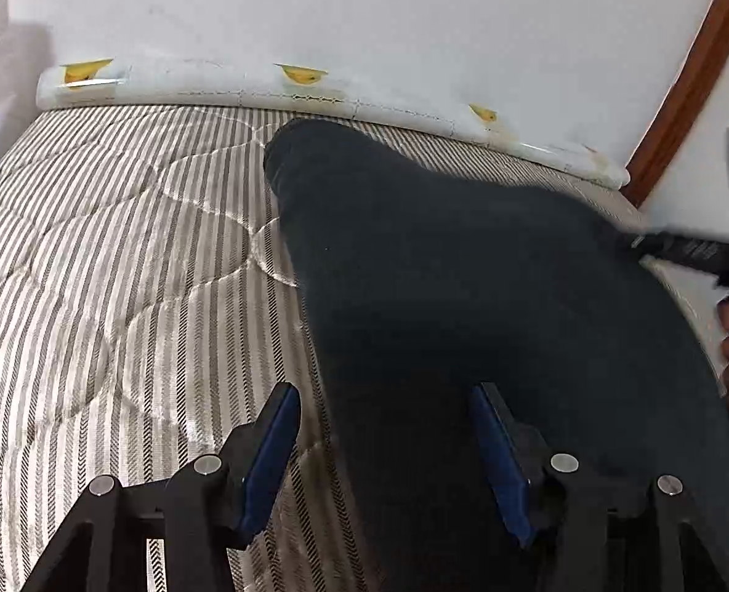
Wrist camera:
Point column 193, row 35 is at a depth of 302 mm.
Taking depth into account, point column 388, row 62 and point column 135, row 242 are 345 mm apart.
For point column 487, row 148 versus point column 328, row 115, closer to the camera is point column 328, row 115.
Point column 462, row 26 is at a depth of 354 mm.
